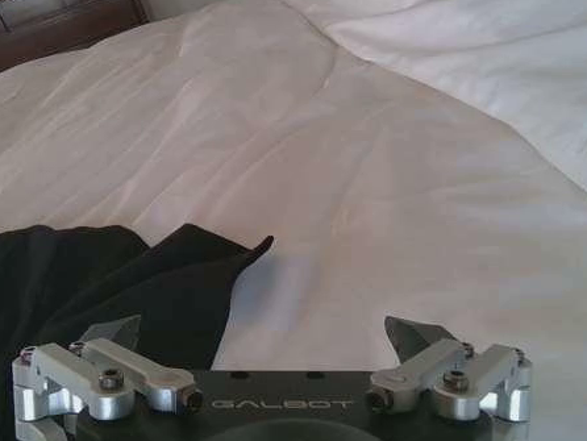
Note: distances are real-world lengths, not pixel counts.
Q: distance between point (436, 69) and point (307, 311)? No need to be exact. I get 11 inches.
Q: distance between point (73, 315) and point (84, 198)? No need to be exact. I get 9 inches.
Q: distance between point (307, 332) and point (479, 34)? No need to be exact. I get 12 inches.
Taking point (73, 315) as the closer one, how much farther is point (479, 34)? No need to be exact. 6 inches.
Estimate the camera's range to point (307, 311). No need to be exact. Approximately 11 inches.
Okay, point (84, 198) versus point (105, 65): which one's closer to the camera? Point (84, 198) is closer to the camera.
